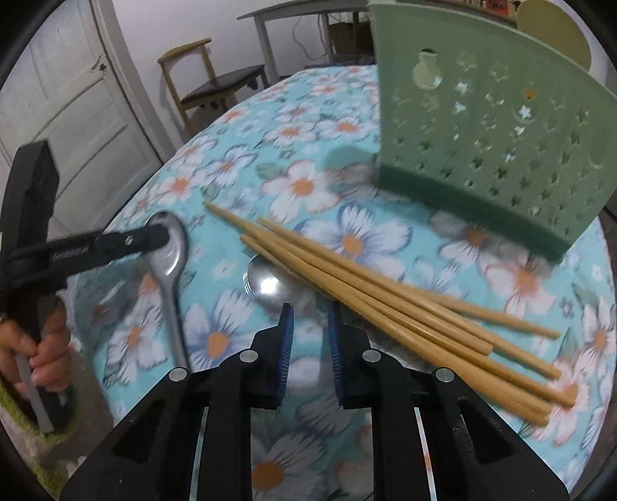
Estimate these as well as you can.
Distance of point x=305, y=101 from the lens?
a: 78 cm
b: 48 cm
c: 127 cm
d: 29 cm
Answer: d
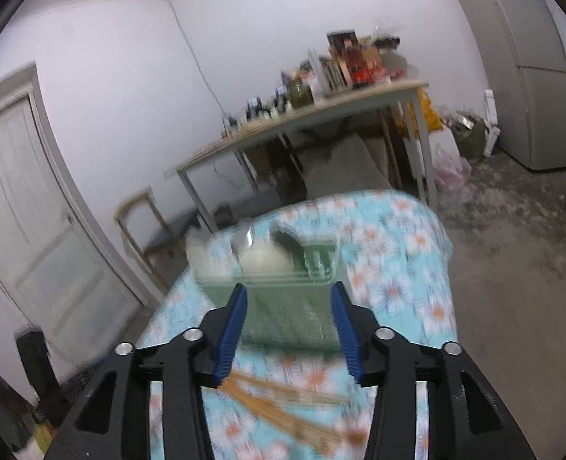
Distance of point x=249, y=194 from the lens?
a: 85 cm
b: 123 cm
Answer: b
